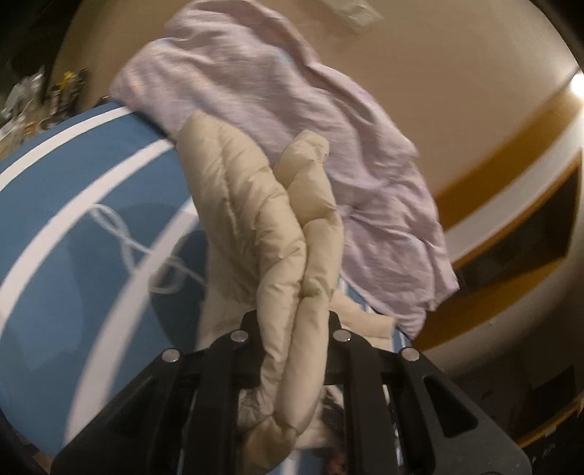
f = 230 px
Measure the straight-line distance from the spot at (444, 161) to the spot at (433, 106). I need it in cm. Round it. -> 17
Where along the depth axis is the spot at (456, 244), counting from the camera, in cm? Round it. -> 71
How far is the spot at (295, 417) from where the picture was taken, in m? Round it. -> 0.06
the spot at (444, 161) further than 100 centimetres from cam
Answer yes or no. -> no
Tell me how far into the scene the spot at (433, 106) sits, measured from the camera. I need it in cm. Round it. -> 42
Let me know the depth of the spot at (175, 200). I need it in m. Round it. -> 0.31
